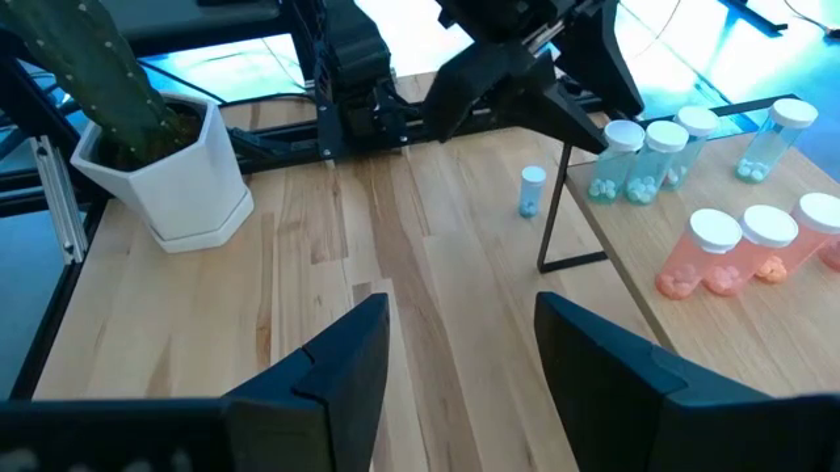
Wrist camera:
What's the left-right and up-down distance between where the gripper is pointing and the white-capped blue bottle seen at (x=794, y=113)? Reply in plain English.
That's 24.5cm to the right and 3.3cm up.

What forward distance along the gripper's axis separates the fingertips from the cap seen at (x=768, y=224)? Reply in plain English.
12.5cm more.

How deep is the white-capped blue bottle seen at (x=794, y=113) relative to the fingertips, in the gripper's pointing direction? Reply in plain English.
Still 21.1cm.

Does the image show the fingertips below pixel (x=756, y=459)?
No.

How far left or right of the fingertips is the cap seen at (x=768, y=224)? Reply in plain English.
Roughly 17.7cm to the right for the cap seen at (x=768, y=224).

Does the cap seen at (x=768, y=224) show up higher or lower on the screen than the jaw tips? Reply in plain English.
The cap seen at (x=768, y=224) is higher in the image.

